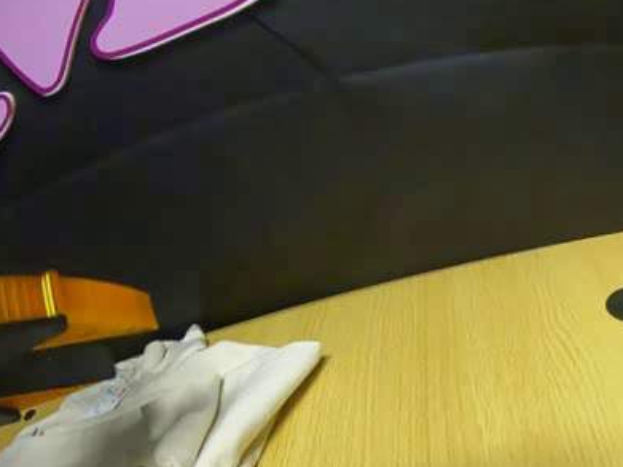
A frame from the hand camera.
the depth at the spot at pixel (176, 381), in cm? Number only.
48.0
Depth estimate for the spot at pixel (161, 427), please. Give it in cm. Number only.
38.1
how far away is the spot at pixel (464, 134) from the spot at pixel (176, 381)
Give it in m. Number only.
0.362
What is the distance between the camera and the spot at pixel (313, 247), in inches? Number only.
19.7
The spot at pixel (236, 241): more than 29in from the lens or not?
No
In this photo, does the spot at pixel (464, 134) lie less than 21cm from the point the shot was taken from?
No
